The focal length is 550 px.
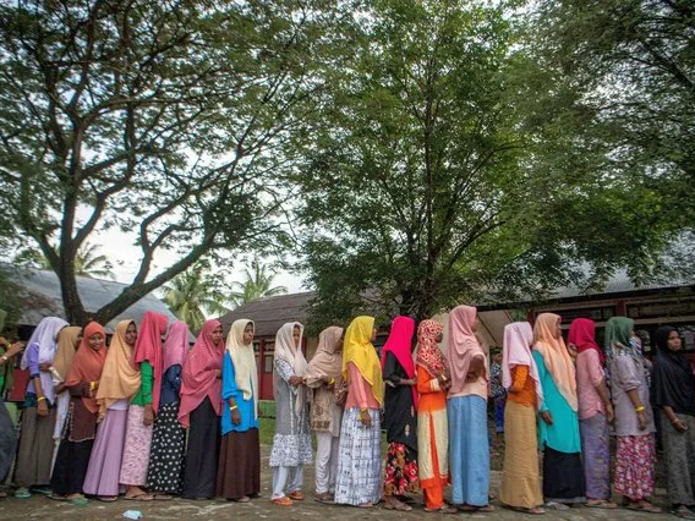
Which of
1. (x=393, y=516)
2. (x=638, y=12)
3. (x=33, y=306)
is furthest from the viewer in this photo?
(x=33, y=306)

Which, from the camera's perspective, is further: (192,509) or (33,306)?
(33,306)

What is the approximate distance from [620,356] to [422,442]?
221 cm

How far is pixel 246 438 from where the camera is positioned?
5.32 metres

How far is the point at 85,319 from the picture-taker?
1029 centimetres

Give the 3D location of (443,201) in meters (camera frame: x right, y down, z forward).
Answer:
(1.95, -1.20, 11.22)

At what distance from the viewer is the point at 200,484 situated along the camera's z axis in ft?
17.3

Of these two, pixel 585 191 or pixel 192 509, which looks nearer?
pixel 192 509

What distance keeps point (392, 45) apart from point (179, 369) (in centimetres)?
790

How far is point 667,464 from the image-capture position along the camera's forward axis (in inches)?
209

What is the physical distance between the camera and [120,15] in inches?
347

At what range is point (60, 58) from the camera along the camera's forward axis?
28.1ft

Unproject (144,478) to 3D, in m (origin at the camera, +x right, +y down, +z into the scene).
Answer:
(-1.96, 2.12, 5.36)

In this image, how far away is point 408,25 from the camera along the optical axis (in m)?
10.6

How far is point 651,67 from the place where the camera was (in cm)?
832

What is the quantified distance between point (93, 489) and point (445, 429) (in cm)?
336

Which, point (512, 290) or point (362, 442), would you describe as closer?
point (362, 442)

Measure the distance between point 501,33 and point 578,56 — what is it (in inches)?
101

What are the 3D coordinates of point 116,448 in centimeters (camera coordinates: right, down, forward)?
(-222, 181, 532)

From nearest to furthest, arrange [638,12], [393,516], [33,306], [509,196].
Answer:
[393,516] < [638,12] < [509,196] < [33,306]

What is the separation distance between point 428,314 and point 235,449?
261 inches

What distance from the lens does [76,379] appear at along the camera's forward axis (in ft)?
17.8

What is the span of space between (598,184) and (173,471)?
22.3ft
